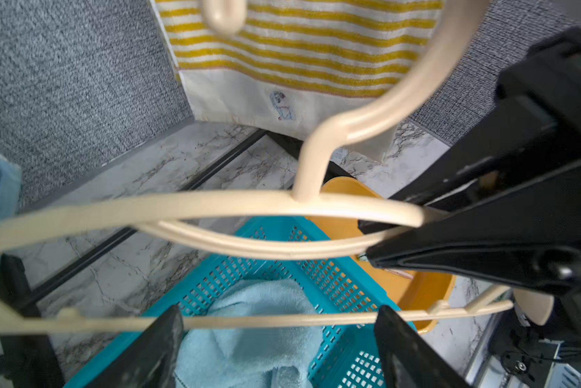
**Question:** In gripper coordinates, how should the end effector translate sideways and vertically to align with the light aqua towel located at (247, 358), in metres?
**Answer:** 0.034 left; 0.222 down

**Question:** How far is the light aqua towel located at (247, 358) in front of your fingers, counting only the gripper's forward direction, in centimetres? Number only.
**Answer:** 10.3

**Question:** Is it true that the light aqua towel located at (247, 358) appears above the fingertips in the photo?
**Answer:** no

